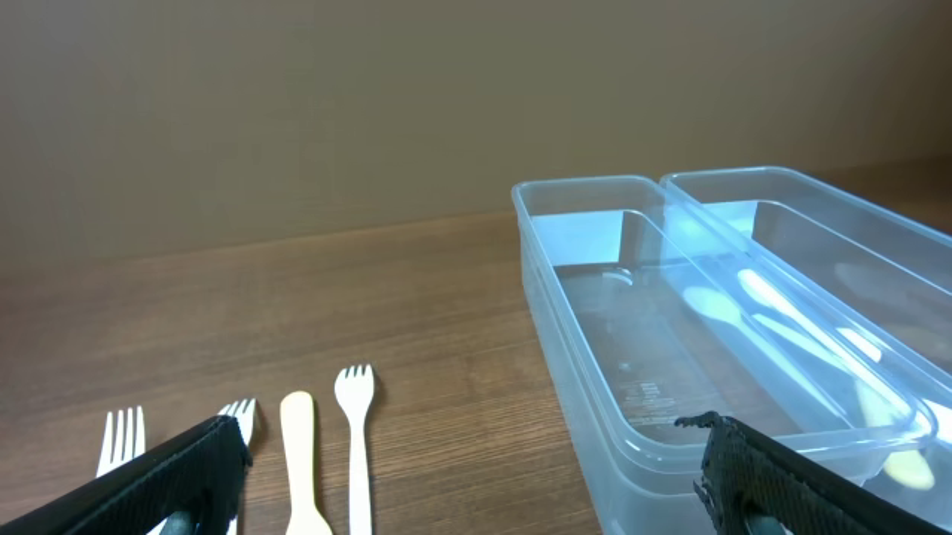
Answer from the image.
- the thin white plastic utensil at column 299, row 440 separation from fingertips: 26.0 centimeters
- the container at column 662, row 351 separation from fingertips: 32.4 centimeters
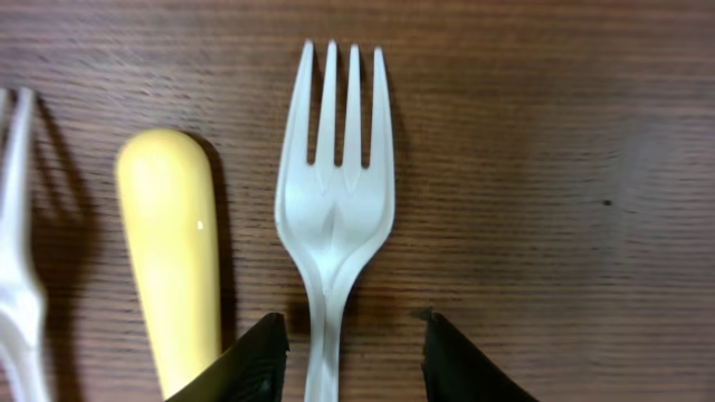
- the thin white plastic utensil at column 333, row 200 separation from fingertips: 3.5 centimeters
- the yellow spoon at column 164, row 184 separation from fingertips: 6.0 centimeters
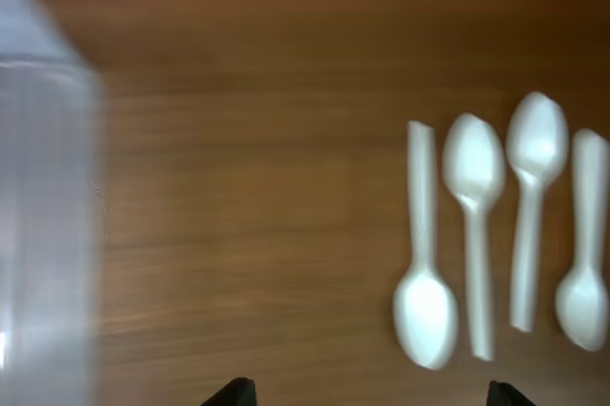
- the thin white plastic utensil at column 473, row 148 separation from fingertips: 24.6 centimeters
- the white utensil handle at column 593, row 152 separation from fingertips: 30.7 centimeters
